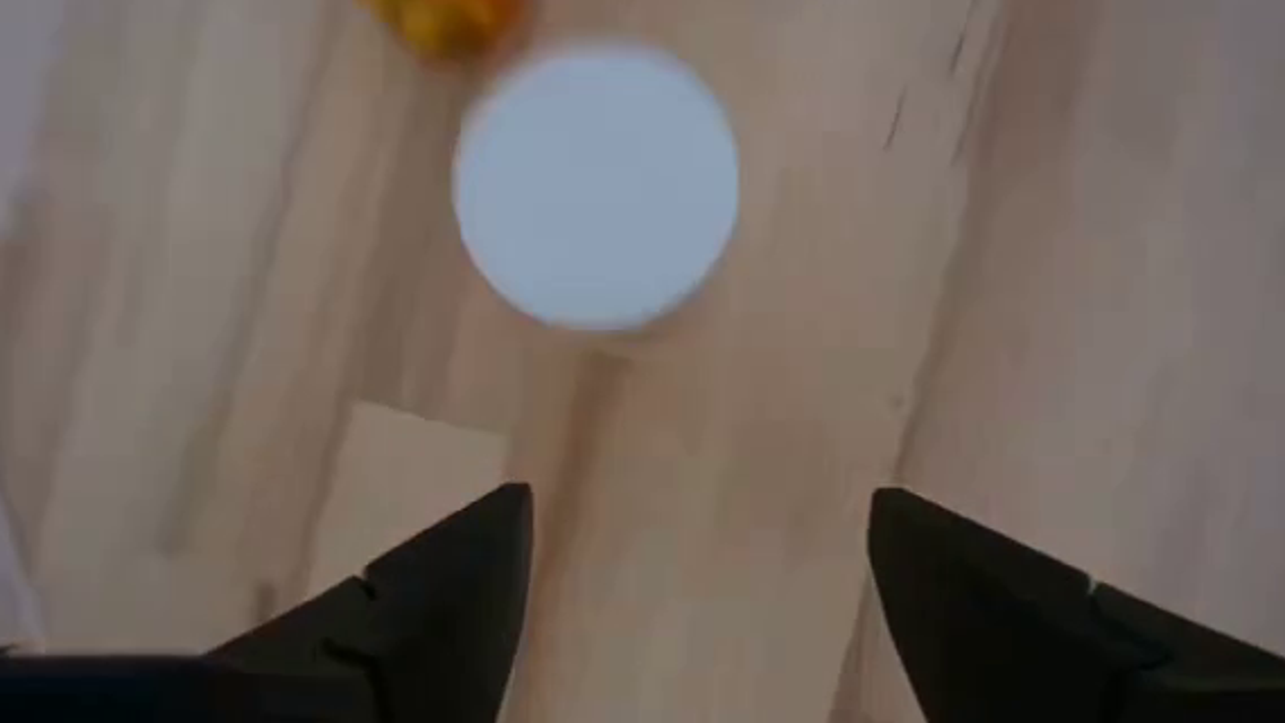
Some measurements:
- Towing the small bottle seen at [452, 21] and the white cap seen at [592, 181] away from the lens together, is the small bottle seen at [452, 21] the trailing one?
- No
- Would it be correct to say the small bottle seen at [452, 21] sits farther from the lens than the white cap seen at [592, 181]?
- Yes
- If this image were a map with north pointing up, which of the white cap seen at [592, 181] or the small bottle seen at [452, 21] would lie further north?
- The small bottle
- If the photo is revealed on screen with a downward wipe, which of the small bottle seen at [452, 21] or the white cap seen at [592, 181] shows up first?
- The small bottle
